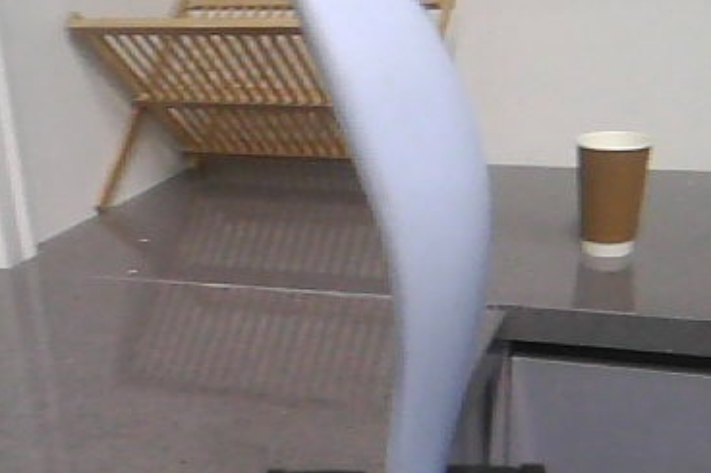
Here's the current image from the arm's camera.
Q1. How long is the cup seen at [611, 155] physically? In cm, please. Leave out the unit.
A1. 14.8

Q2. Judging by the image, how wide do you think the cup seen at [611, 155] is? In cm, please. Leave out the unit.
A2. 7.1

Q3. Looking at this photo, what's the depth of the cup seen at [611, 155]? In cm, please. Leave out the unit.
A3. 105.3

